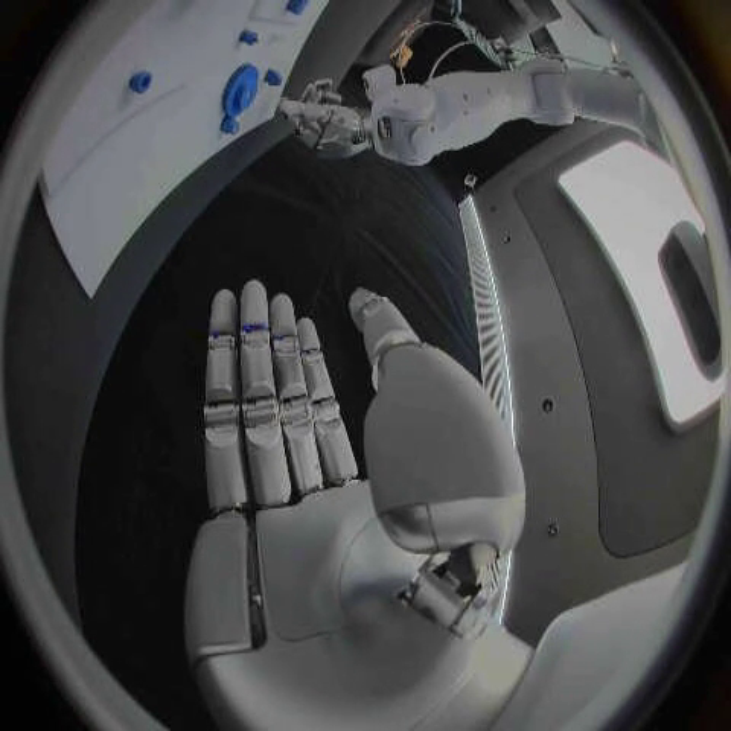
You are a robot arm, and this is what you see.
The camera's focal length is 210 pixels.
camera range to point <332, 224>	0.9 m
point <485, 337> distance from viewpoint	1.4 m
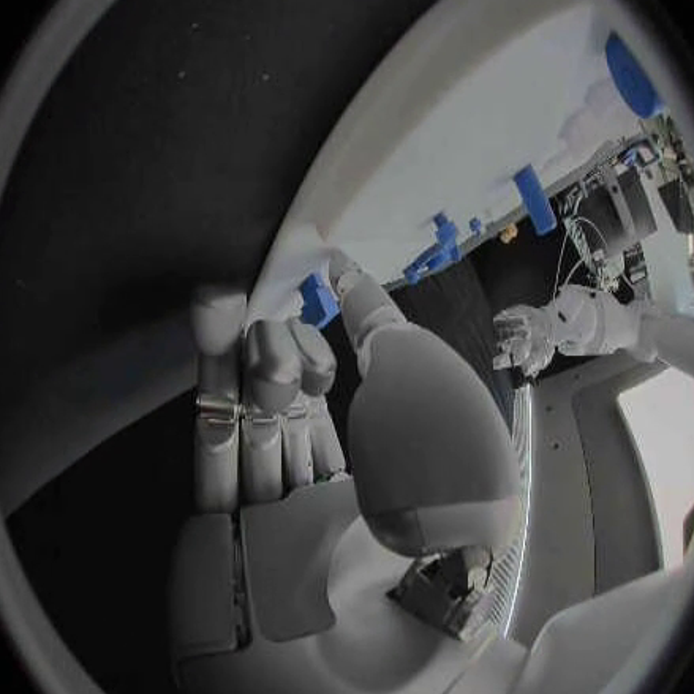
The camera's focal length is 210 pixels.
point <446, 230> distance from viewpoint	0.1 m
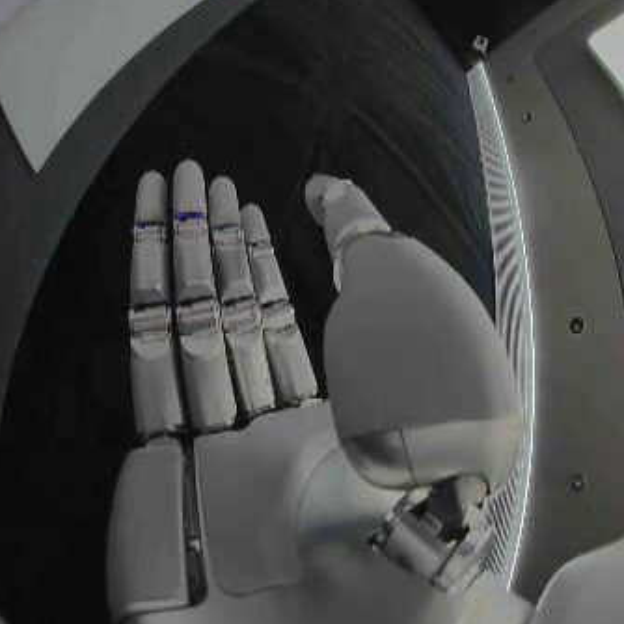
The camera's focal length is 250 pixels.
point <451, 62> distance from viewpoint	1.7 m
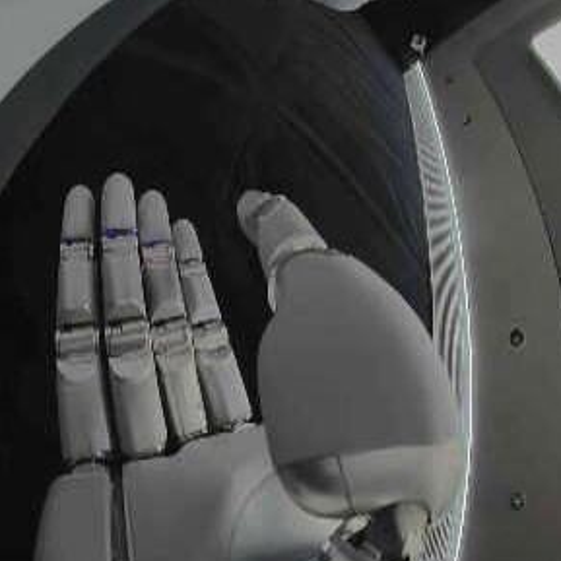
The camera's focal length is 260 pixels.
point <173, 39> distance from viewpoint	0.7 m
